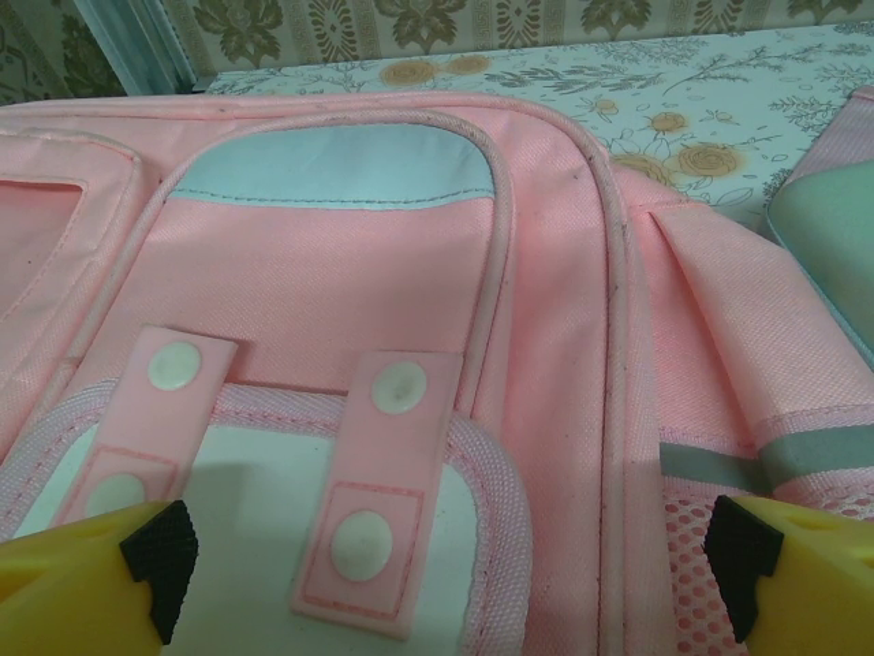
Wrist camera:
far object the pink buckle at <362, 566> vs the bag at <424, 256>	the bag
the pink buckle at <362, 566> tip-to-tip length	2.2 inches
